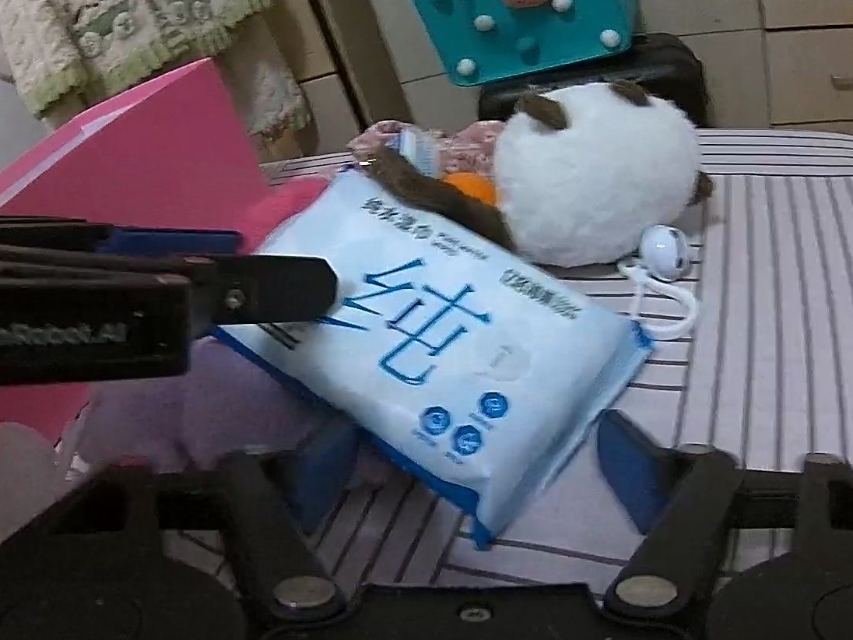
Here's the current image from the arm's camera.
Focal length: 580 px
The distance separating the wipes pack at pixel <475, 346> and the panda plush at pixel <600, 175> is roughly eight centimetres.
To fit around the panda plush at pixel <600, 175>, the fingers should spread eight centimetres.
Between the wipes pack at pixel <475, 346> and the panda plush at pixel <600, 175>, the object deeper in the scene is the panda plush.
